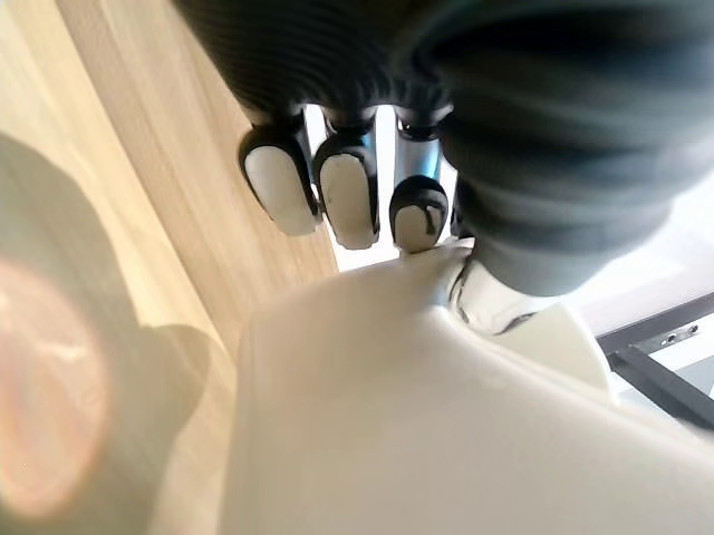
estimated depth of the point at x=122, y=339:
10.3 cm
the point at x=449, y=193 depth (from camera):
10.3 cm
the point at x=79, y=176 distance to camera:
9.6 cm
closer to viewer the point at x=238, y=406 vs the point at x=475, y=472:
the point at x=475, y=472
the point at x=106, y=421 camera range:
9.1 cm
the point at x=413, y=372 distance to camera:
9.3 cm
